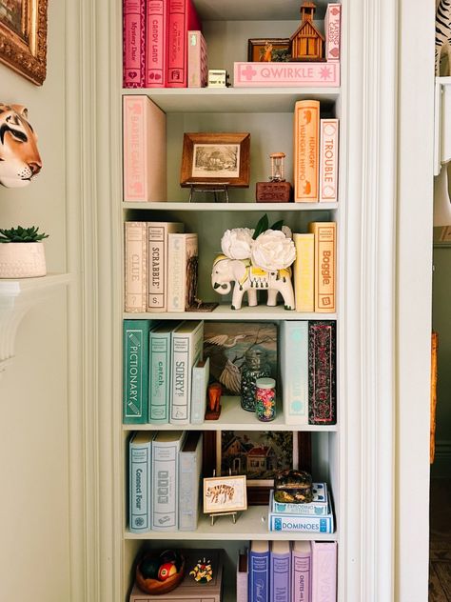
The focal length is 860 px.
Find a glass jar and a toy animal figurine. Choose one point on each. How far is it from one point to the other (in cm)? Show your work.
Glass jar: at (251, 376), depth ≈ 267.2 cm
Toy animal figurine: at (251, 282), depth ≈ 255.8 cm
Difference across the image ≈ 28.9 cm
Depth difference = 267.2 - 255.8 = 11.4 cm
Distance = √(difference across the image² + depth difference²) = √(28.9² + 11.4²) = 31.1 cm
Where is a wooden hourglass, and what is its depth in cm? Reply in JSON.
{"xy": [275, 183], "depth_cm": 251.2}
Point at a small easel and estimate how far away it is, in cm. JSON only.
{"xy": [224, 513], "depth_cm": 256.7}
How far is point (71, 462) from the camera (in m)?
2.419
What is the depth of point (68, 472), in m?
2.412
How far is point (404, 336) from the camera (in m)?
2.411
